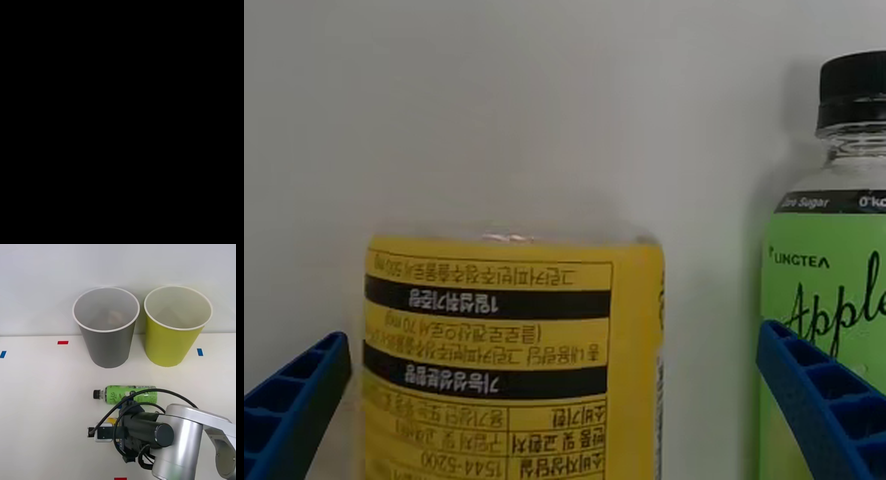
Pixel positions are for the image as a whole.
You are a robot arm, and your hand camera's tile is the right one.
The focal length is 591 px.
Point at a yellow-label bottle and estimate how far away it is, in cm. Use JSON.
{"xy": [511, 443], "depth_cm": 9.6}
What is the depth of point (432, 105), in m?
0.16
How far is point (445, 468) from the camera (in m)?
0.10
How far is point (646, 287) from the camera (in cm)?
10.9
